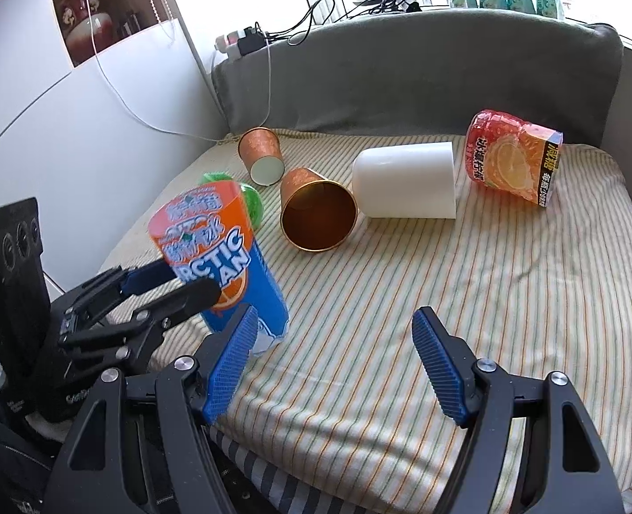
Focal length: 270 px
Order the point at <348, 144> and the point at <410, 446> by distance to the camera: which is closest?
point at <410, 446>
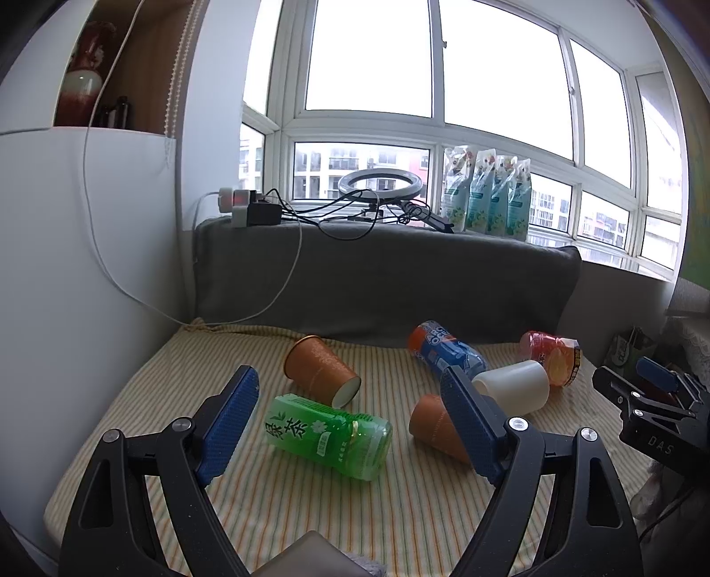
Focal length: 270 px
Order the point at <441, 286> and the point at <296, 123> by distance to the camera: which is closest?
point at <441, 286>
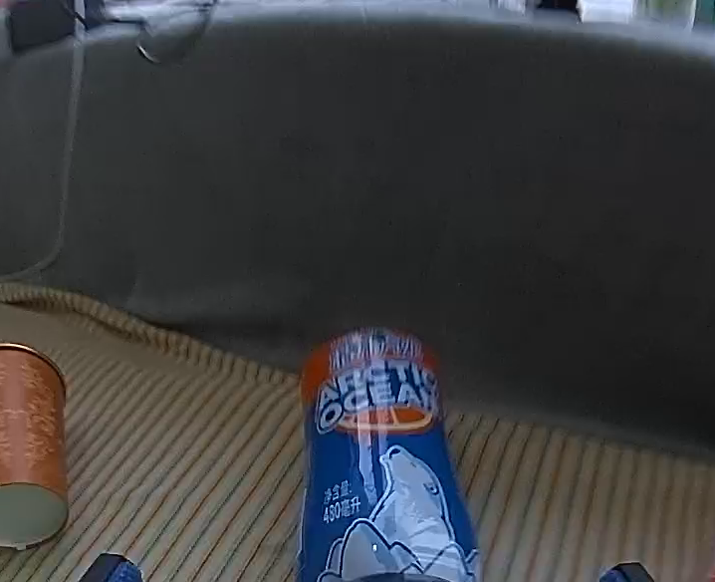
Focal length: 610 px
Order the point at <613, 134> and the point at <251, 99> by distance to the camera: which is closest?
point at <613, 134>
